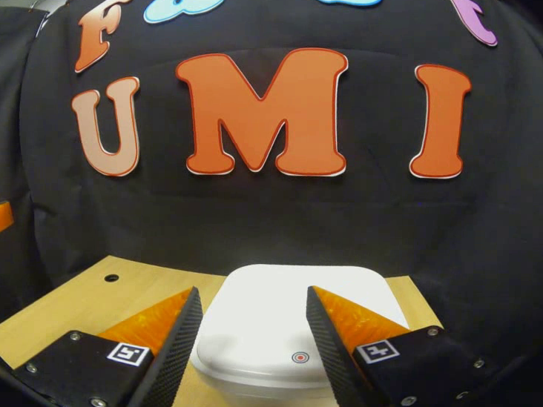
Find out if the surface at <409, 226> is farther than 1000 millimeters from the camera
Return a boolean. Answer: false
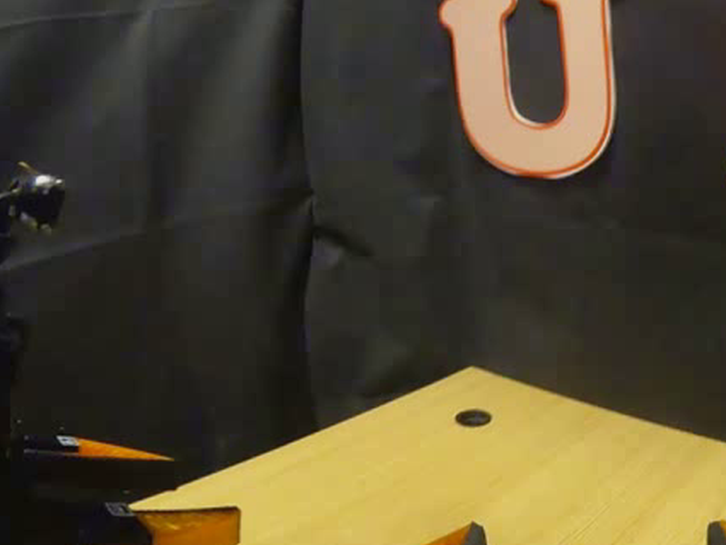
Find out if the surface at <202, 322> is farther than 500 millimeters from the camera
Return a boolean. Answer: true
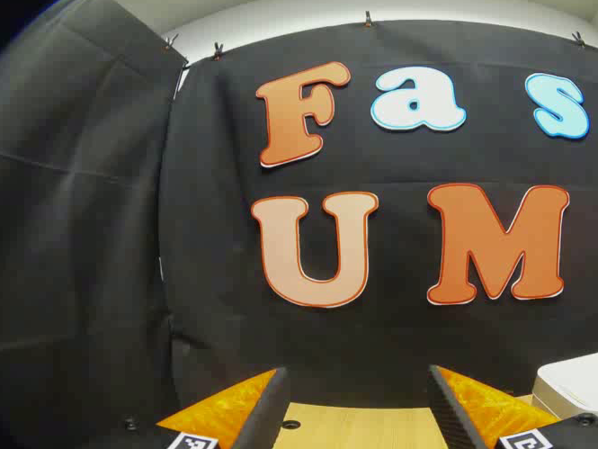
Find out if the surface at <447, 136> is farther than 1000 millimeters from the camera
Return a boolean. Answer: false
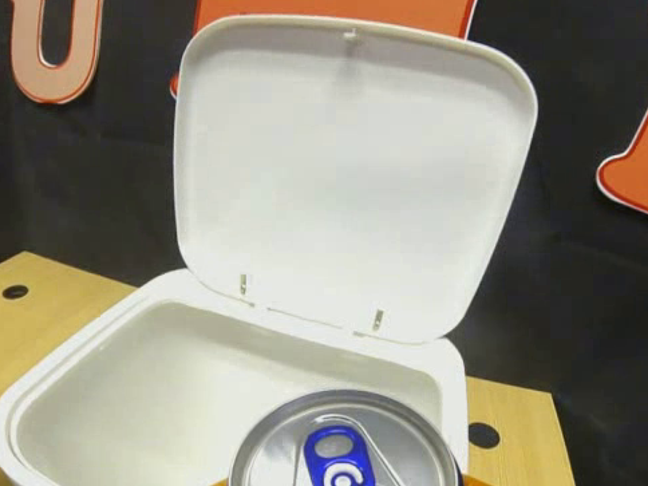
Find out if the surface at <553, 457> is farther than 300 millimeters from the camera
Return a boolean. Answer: true
